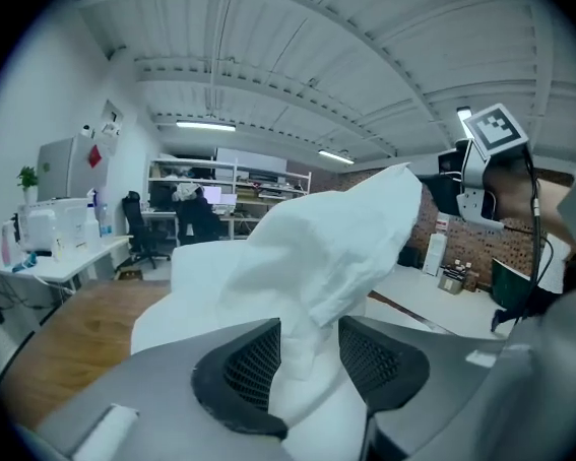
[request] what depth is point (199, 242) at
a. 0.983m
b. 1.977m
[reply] b
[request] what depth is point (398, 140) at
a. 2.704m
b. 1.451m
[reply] a
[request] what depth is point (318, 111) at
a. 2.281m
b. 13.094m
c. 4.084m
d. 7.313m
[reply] a
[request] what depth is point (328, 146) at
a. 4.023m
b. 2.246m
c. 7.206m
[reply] a
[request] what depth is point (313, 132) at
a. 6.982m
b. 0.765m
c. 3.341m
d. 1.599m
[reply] c
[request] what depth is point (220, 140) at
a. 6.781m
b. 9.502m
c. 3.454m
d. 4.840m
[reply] c
